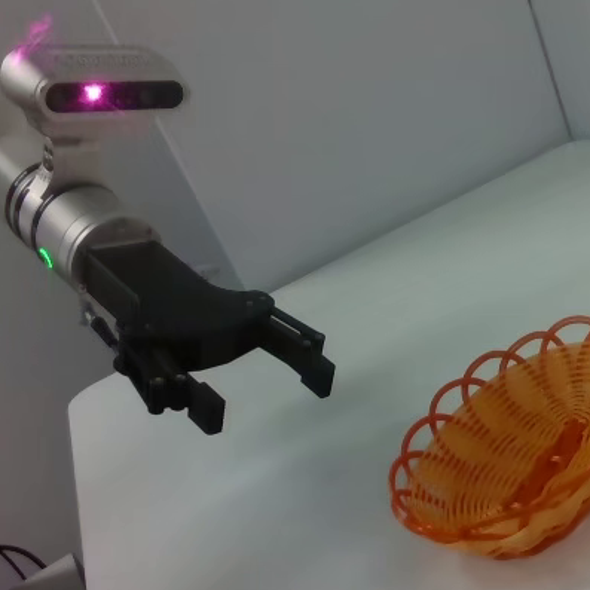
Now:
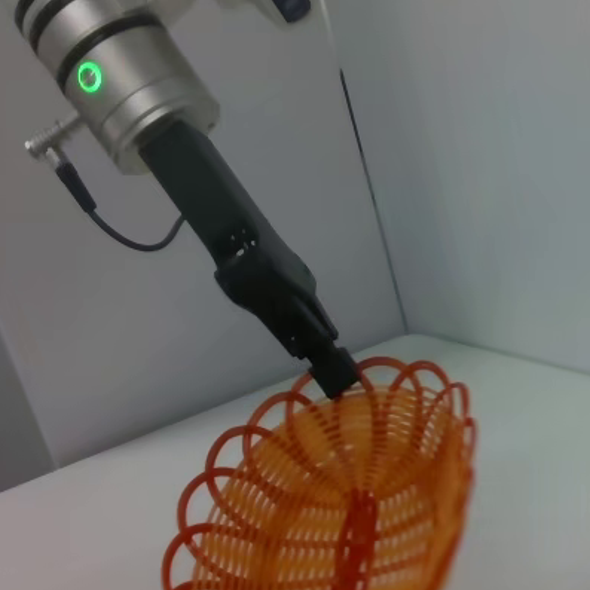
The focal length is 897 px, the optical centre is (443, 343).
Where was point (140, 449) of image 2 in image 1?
[327, 277]
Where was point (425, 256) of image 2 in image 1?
[587, 55]
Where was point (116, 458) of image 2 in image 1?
[307, 287]
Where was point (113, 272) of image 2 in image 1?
[281, 107]
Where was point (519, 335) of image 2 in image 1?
out of view
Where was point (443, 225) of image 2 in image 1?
out of view
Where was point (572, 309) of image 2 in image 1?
out of view
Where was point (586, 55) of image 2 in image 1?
out of view
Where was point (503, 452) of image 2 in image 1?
out of view
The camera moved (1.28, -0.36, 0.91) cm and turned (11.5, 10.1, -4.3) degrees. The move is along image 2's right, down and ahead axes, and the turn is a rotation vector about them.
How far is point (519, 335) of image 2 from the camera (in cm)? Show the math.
Match in image 1: out of view, so can't triangulate
Depth ~ 85.2 cm
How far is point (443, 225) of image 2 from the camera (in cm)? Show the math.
Match in image 1: out of view, so can't triangulate
Depth ~ 90.9 cm
